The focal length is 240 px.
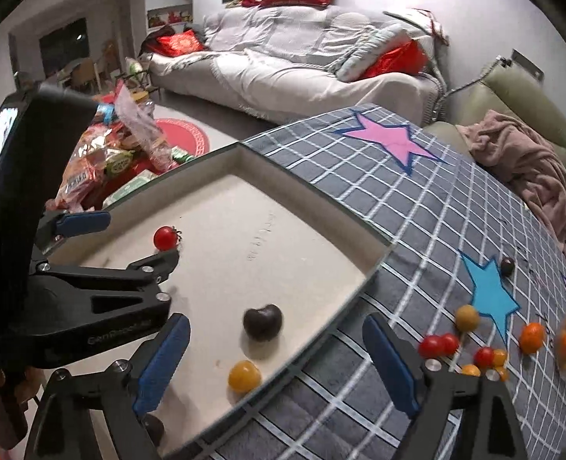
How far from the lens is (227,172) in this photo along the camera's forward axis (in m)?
0.275

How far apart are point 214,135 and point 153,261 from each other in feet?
4.959

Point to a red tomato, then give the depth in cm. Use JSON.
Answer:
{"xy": [165, 238], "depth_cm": 18.3}

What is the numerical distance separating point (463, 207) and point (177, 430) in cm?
42.8

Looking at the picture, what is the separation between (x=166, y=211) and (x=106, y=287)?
0.148 meters

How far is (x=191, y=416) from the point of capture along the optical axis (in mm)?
113

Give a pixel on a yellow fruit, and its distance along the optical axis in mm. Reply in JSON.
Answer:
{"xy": [244, 376], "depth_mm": 122}

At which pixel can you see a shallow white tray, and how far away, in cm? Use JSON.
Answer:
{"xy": [281, 254], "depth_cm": 20.5}

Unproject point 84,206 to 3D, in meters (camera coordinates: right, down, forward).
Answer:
(-0.455, -0.067, 0.411)

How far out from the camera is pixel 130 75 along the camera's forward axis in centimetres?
153.9

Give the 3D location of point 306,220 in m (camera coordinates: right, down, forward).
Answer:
(0.023, -0.009, 0.232)

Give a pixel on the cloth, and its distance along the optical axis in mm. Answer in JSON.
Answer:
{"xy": [359, 172], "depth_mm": 307}

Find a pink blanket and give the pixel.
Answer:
(522,157)

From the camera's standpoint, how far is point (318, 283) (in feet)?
0.625

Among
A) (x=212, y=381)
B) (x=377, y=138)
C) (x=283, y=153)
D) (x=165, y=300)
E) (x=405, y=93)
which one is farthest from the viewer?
(x=405, y=93)

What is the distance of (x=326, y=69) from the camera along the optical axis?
1.089m

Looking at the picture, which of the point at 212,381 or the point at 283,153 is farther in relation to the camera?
the point at 283,153

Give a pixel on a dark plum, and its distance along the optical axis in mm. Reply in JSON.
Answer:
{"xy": [262, 322], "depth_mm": 144}

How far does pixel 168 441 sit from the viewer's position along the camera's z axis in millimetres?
97

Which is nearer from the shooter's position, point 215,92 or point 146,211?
point 146,211

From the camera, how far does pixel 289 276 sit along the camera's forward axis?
19.2cm

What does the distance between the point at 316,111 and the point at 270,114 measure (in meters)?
0.311

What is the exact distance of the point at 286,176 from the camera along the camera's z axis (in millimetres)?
241
